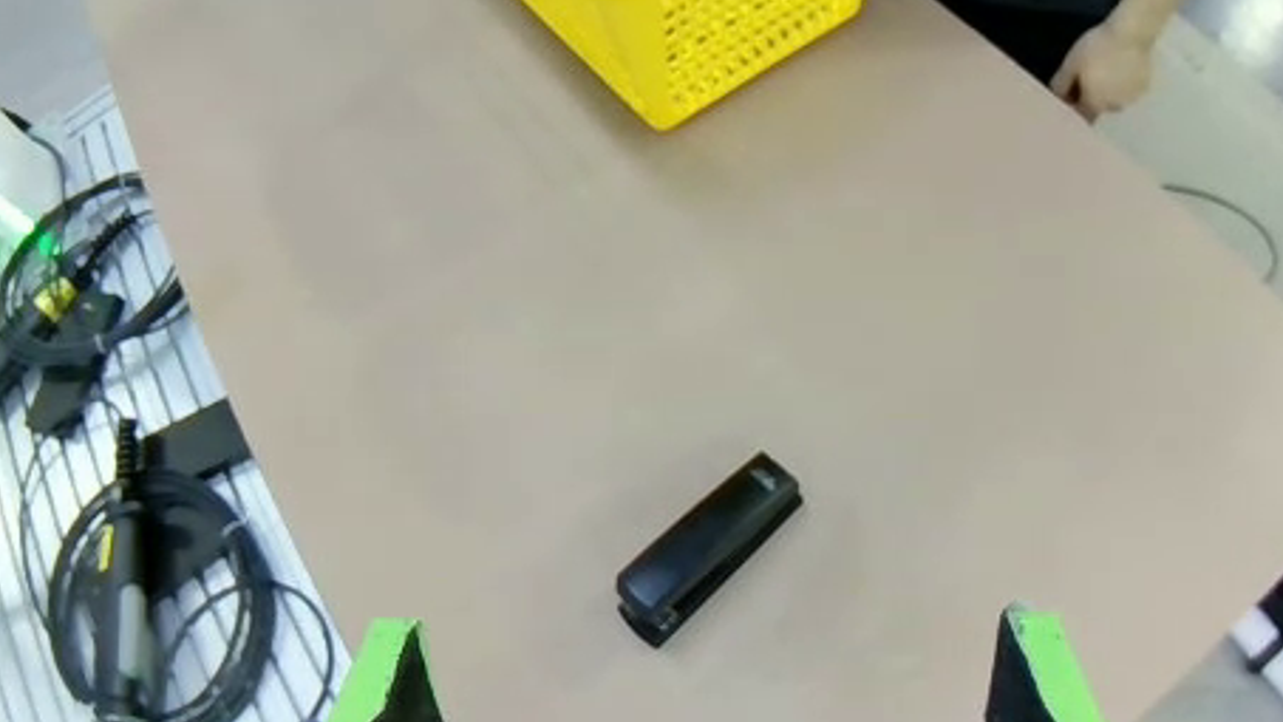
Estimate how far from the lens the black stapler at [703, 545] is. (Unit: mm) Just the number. 530
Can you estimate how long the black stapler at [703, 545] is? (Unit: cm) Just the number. 11.8
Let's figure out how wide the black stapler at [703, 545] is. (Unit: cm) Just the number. 4.0
